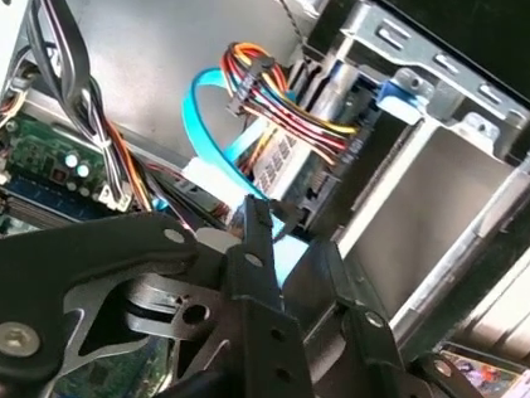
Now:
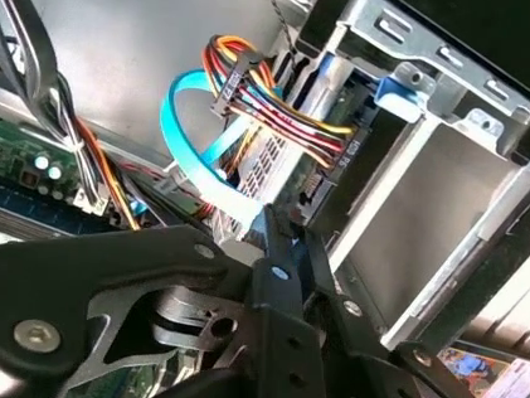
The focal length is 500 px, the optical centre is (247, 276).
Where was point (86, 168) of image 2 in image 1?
[112, 165]
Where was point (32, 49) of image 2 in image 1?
[68, 52]
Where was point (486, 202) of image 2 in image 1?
[484, 202]
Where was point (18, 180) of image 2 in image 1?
[48, 177]
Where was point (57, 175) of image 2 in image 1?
[85, 173]
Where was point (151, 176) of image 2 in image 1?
[173, 177]
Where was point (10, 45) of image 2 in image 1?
[49, 50]
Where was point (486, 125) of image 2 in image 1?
[482, 128]
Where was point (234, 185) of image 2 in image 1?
[249, 183]
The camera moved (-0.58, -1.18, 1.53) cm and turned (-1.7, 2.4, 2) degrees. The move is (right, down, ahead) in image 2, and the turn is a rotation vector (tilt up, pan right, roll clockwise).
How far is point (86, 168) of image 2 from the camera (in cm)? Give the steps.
In image 1: (112, 165)
Lens distortion: small
Without the rotation = (112, 165) rotated by (1.7, -2.4, -2) degrees = (84, 153)
Parallax in y = 153 - 168 = -15 px
Pixels from centre = 153 - 276 = -123 px
Depth = (focal length * move down - pixels from centre * move ahead) / parallax = (500 * (-1.18) - (-123) * 1.53) / (-15) = (-590 - (-188.19)) / (-15) = -401.81 / (-15) = 26.8 cm
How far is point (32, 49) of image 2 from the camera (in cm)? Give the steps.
In image 1: (68, 52)
Lens distortion: small
Without the rotation = (68, 52) rotated by (1.7, -2.4, -2) degrees = (33, 37)
Parallax in y = 37 - 49 = -12 px
Pixels from centre = 37 - 276 = -239 px
Depth = (focal length * move down - pixels from centre * move ahead) / parallax = (500 * (-1.18) - (-239) * 1.53) / (-12) = (-590 - (-365.67)) / (-12) = -224.33 / (-12) = 18.7 cm
